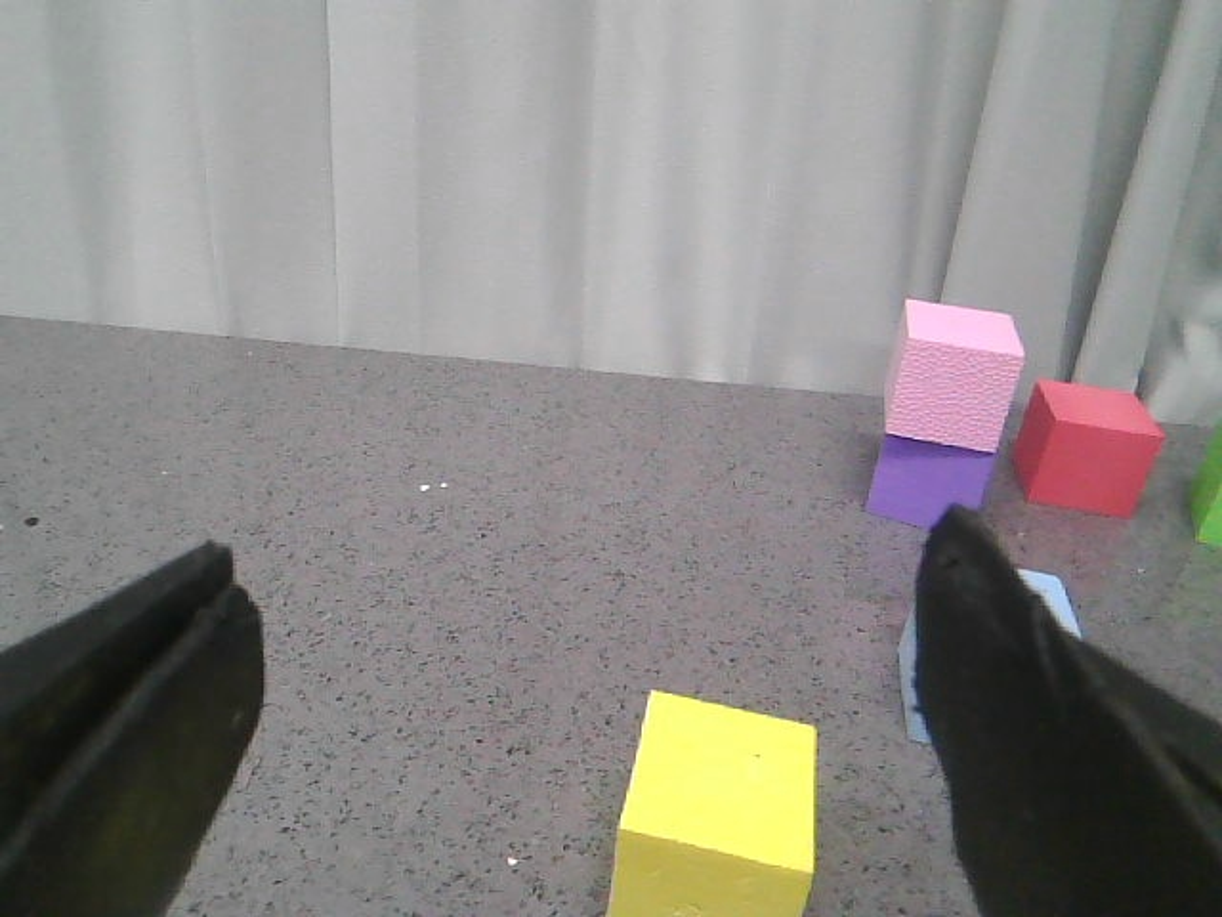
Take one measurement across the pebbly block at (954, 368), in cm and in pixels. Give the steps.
True size ~ 8.1 cm
Edge pixels: (942, 444), (965, 308)
Size in the image = sqrt((965 - 942)**2 + (444 - 308)**2) = 138 px
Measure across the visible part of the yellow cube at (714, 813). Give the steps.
True size ~ 6.0 cm
Edge pixels: (625, 803), (814, 826)
Size in the image = sqrt((814 - 625)**2 + (826 - 803)**2) = 190 px
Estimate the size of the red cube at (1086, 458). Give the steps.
True size ~ 7.7 cm
Edge pixels: (1077, 507), (1099, 389)
Size in the image = sqrt((1099 - 1077)**2 + (507 - 389)**2) = 120 px
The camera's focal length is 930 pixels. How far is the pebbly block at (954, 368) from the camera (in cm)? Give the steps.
Distance from the camera = focal length * true size / size in the image = 930 * 8.1 / 138 = 54.6 cm
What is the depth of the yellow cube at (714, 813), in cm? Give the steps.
Distance from the camera = focal length * true size / size in the image = 930 * 6.0 / 190 = 29.4 cm
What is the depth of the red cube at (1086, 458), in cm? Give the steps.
Distance from the camera = focal length * true size / size in the image = 930 * 7.7 / 120 = 59.7 cm
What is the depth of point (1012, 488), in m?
0.609
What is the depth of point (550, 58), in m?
0.620
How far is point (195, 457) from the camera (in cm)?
56.4
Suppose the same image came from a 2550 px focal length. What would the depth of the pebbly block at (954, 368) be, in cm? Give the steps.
Distance from the camera = focal length * true size / size in the image = 2550 * 8.1 / 138 = 149.7 cm
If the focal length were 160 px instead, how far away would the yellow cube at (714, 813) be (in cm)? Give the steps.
Distance from the camera = focal length * true size / size in the image = 160 * 6.0 / 190 = 5.1 cm
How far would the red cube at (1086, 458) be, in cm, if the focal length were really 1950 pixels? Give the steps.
Distance from the camera = focal length * true size / size in the image = 1950 * 7.7 / 120 = 125.1 cm
